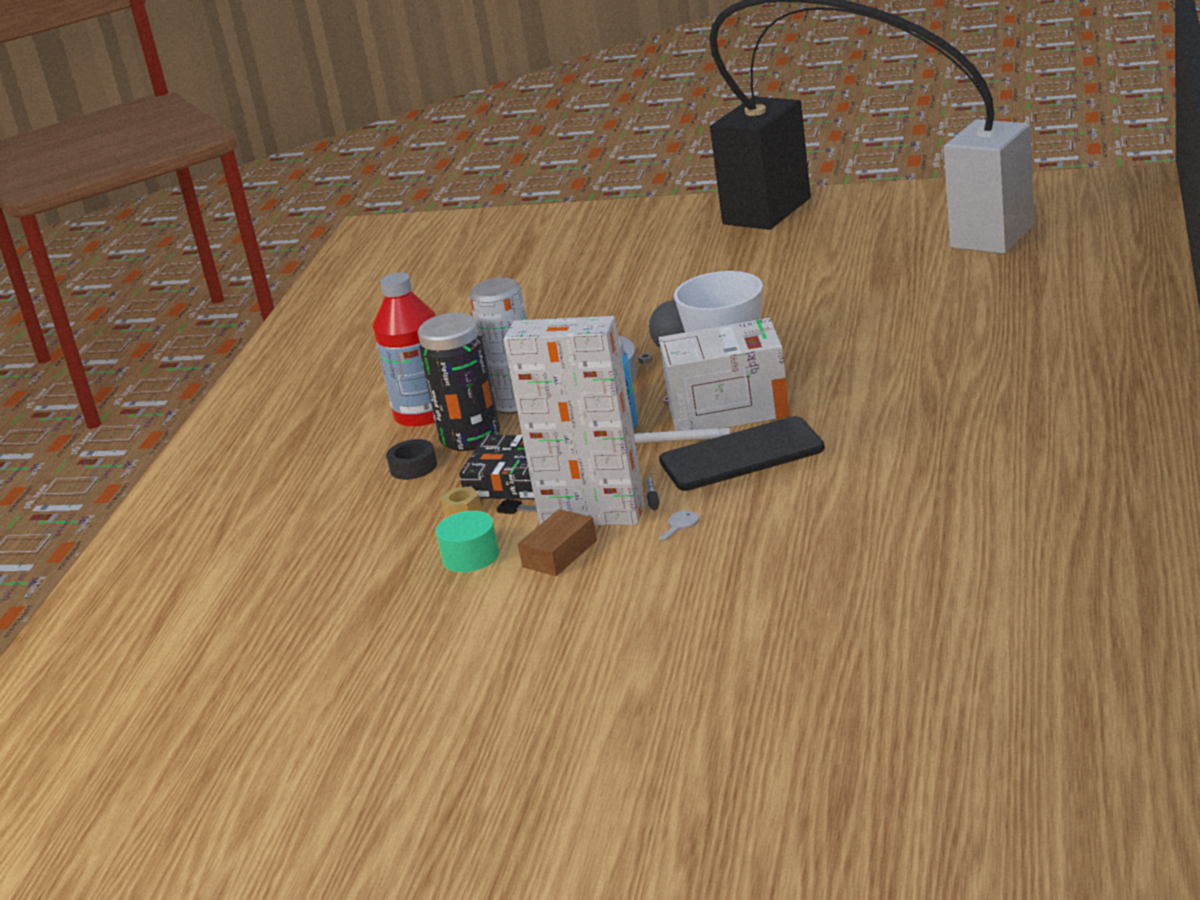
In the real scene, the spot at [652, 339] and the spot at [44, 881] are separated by 88 cm, point to point.
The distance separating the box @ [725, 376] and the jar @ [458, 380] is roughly 26 cm.
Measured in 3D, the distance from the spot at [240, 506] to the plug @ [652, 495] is 42 cm.
